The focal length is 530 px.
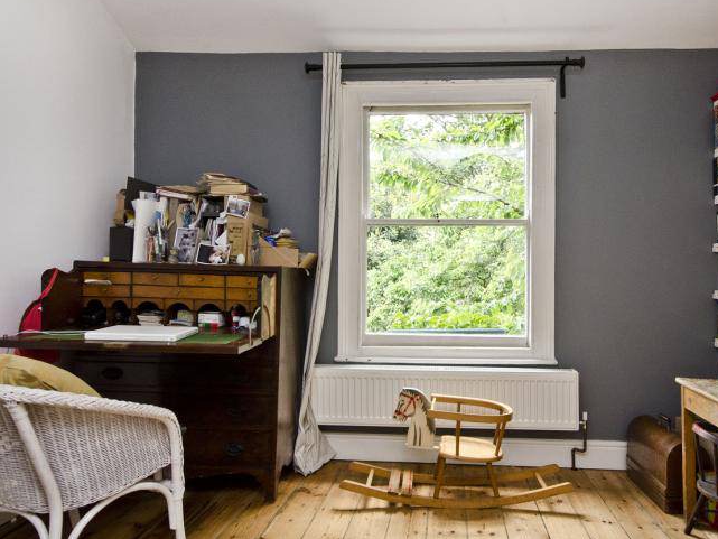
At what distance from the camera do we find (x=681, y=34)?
2.94 m

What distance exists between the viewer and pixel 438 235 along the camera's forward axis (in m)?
3.34

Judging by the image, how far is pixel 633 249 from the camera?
10.0ft

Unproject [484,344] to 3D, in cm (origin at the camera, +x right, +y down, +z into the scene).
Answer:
(80, 47, 325)

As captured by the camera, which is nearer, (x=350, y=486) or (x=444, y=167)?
(x=350, y=486)

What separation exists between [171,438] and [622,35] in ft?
10.5

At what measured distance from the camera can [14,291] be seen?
2.69 meters

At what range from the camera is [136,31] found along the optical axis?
11.5 feet

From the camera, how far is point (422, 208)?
11.0ft

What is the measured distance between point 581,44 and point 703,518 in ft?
8.86

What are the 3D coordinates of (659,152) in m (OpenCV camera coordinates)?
(1.85, -0.72, 3.04)

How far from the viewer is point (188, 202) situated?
3.23 metres

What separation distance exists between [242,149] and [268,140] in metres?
0.18

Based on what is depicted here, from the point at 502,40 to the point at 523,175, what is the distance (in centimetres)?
82

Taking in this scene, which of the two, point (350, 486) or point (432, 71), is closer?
point (350, 486)

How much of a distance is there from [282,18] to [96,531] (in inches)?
112

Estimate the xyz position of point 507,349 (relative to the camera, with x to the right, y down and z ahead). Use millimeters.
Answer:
(940, 497, 3197)

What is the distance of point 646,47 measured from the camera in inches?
121

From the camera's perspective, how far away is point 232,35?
11.2 feet

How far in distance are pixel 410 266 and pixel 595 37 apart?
1.79 m

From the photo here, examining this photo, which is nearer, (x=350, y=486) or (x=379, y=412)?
(x=350, y=486)
